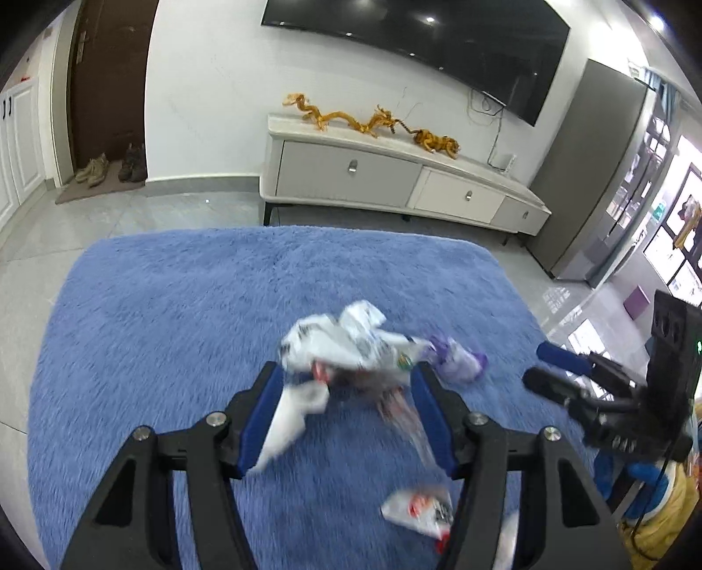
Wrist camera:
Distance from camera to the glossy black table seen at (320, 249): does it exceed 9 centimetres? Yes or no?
not in frame
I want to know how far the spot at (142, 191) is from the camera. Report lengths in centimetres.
103.8 centimetres
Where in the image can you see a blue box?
not found
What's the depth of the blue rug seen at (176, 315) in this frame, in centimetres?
19.4 centimetres
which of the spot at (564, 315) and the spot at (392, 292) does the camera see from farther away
the spot at (564, 315)
